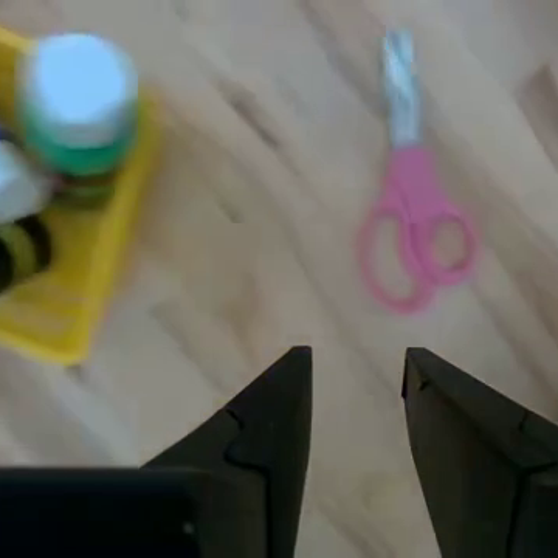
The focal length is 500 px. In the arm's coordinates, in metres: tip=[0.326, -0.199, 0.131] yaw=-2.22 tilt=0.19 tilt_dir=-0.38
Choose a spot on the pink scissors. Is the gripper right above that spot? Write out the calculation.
Pink scissors: at (416, 203)
Spot straight below the gripper: (348, 267)
Offset right in the image: about 0.031 m
Offset up in the image: about 0.031 m
Image right, in the arm's axes = (cos(yaw), sin(yaw)) = (cos(-2.22), sin(-2.22)) = (-0.605, -0.797)
Image up, in the arm's axes = (-sin(yaw), cos(yaw)) = (0.797, -0.605)
Move = offset right * image right + offset up * image up = 0.031 * (-0.605, -0.797) + 0.031 * (0.797, -0.605) = (0.006, -0.043) m
New position = tip + move = (0.326, -0.199) + (0.006, -0.043) = (0.332, -0.242) m
Distance to move = sqrt(0.006^2 + (-0.043)^2) = 0.043 m
Lined up (within 0.02 m)? 0.043 >= 0.02, so no
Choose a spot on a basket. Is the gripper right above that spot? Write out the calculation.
Basket: at (41, 320)
Spot straight below the gripper: (348, 267)
Offset right in the image: about -0.136 m
Offset up in the image: about -0.019 m
Image right, in the arm's axes = (cos(yaw), sin(yaw)) = (cos(-2.22), sin(-2.22)) = (-0.605, -0.797)
Image up, in the arm's axes = (-sin(yaw), cos(yaw)) = (0.797, -0.605)
Move = offset right * image right + offset up * image up = -0.136 * (-0.605, -0.797) + (-0.019) * (0.797, -0.605) = (0.067, 0.120) m
New position = tip + move = (0.326, -0.199) + (0.067, 0.120) = (0.393, -0.079) m
Distance to move = sqrt(0.067^2 + 0.120^2) = 0.137 m
Lined up (within 0.02 m)? 0.137 >= 0.02, so no
